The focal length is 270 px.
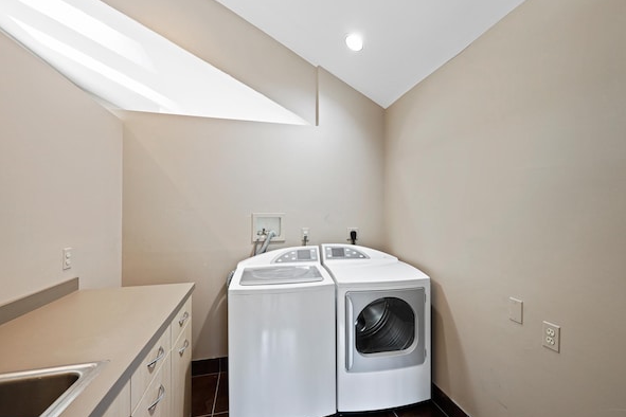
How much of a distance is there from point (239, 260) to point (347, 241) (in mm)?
986

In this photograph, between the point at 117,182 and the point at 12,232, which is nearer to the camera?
the point at 12,232

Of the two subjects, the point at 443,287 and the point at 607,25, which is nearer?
the point at 607,25

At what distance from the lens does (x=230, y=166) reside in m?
2.27

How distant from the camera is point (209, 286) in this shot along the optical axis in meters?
2.23

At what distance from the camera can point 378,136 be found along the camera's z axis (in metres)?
2.58

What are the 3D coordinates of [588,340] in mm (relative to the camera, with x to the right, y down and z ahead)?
(1049, 502, 962)

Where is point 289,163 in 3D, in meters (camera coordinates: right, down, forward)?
(-0.20, -0.40, 2.37)

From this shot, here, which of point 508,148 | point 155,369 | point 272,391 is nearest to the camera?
point 155,369

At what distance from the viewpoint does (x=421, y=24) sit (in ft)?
5.37

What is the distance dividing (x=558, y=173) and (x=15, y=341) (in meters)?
2.17

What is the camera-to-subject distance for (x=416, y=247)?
6.75 ft

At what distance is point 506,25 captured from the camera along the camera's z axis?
1318mm

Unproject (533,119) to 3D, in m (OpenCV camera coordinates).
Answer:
(1.00, -0.40, 1.18)

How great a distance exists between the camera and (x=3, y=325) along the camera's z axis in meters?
1.09

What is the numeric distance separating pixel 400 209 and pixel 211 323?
74.3 inches

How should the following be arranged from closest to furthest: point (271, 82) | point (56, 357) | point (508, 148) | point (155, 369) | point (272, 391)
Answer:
point (56, 357) → point (155, 369) → point (508, 148) → point (272, 391) → point (271, 82)

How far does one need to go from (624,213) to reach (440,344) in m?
1.31

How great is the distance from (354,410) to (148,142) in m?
2.43

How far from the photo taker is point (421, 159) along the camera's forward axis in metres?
2.00

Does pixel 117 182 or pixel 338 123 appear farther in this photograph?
pixel 338 123

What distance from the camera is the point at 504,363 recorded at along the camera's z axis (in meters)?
1.30

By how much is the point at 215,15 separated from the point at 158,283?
7.44ft
